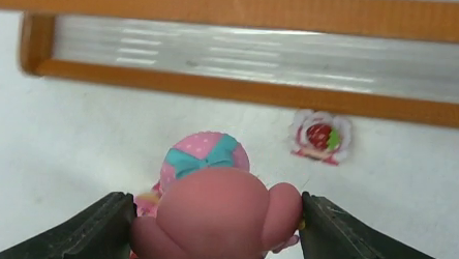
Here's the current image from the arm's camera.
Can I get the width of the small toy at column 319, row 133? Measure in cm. 4.9 cm
